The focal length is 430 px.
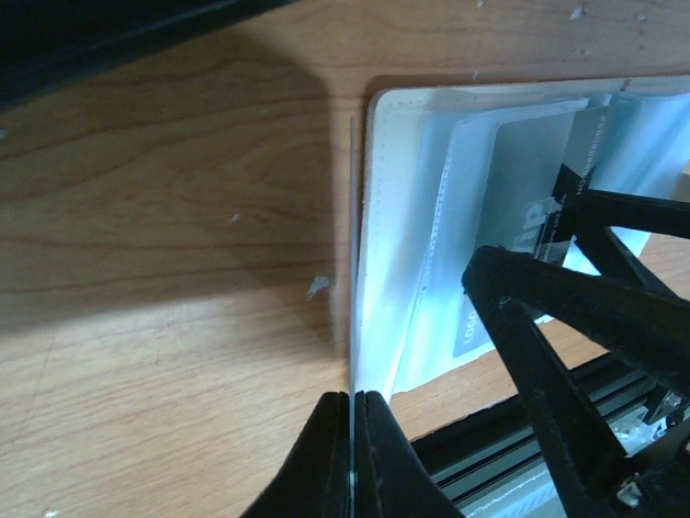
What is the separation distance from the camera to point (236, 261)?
0.11 meters

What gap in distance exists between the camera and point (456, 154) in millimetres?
120

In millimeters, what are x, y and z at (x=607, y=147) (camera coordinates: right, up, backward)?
(92, 39, -150)

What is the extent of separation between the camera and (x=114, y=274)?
0.09 m

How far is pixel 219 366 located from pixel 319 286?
1.40 inches

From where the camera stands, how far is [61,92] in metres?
0.07

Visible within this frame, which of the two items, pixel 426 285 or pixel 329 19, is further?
pixel 426 285

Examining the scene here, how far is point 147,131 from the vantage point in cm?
8.3

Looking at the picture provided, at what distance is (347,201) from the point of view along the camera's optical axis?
0.375 ft

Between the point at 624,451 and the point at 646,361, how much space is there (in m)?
0.04

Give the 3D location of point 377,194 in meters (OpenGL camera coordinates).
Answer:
(0.009, 0.017, -0.115)

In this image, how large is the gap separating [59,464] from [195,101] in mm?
98

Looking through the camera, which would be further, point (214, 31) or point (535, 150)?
point (535, 150)

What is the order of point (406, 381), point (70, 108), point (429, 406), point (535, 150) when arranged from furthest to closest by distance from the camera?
point (429, 406) → point (406, 381) → point (535, 150) → point (70, 108)

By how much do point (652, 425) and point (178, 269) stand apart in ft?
1.45

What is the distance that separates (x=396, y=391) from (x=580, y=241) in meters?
0.09

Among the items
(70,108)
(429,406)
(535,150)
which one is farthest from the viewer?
(429,406)

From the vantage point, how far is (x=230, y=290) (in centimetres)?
11.0

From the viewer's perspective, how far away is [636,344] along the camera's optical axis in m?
0.08

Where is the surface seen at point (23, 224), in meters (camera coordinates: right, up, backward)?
(-0.061, 0.007, -0.080)

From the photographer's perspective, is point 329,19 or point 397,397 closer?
point 329,19

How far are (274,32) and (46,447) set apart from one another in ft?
0.36

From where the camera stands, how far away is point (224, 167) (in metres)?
0.09
